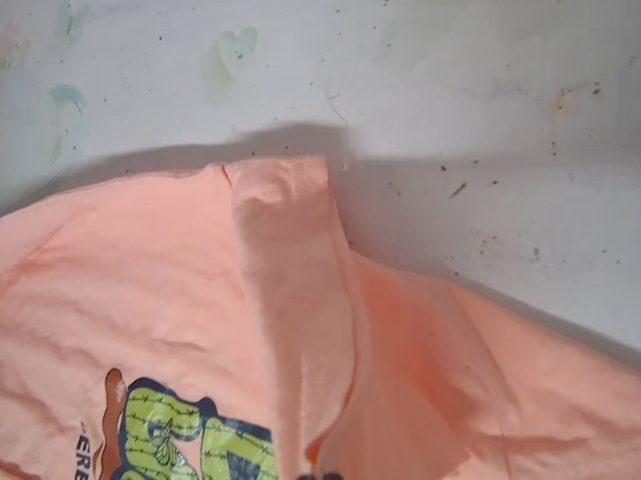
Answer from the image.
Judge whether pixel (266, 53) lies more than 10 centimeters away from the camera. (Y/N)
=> Y
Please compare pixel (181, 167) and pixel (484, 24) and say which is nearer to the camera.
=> Pixel (484, 24)
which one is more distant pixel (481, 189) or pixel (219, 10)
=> Pixel (219, 10)
